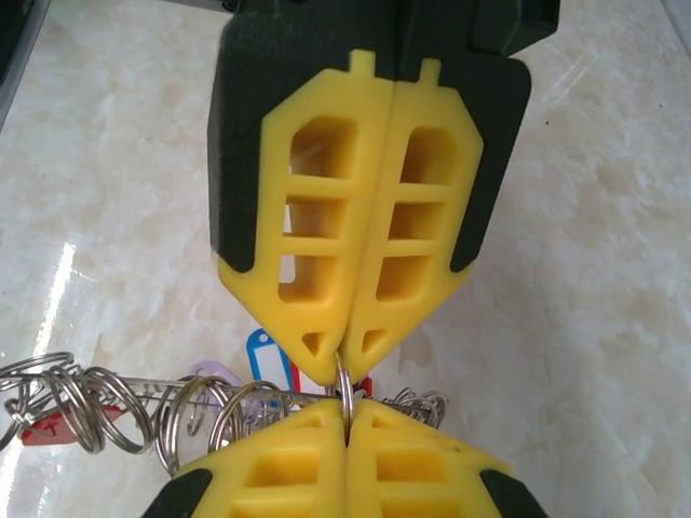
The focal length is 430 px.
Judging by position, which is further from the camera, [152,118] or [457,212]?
[152,118]

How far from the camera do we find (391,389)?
272 millimetres

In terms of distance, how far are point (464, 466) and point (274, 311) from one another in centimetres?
4.1

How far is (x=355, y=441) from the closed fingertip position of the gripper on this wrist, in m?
0.02

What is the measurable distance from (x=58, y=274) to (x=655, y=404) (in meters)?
0.42

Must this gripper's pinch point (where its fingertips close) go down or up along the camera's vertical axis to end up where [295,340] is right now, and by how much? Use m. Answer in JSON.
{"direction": "up", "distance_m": 0.020}

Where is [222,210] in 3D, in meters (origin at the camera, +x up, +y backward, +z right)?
(0.008, -0.069, -0.020)

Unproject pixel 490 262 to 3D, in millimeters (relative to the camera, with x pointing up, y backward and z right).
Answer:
(1, -332, 113)

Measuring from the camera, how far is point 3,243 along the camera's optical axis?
249 mm

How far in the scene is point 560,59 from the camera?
473 millimetres

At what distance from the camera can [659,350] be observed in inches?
13.34

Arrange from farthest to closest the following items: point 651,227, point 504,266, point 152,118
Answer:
point 651,227 > point 504,266 > point 152,118

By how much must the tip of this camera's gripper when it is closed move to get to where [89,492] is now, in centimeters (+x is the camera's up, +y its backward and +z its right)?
(-8.0, -11.8, -13.0)

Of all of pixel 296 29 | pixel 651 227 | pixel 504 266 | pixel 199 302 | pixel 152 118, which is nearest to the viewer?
pixel 296 29

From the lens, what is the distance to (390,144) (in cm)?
7.3

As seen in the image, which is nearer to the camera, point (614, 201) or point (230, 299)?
point (230, 299)

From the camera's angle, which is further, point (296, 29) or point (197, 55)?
point (197, 55)

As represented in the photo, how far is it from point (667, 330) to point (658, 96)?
30.5 cm

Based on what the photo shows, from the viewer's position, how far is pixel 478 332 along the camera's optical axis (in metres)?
0.30

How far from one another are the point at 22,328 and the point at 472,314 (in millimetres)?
282

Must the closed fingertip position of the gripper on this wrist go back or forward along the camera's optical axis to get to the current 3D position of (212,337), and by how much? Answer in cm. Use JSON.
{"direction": "forward", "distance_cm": 16.4}

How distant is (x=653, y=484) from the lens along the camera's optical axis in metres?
0.29

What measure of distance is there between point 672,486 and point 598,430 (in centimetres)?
6.1

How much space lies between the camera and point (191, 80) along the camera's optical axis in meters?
0.33

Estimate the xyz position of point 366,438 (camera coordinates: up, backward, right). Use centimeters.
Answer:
(-3.0, -7.3, 0.4)

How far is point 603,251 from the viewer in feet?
1.21

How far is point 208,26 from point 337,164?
0.36m
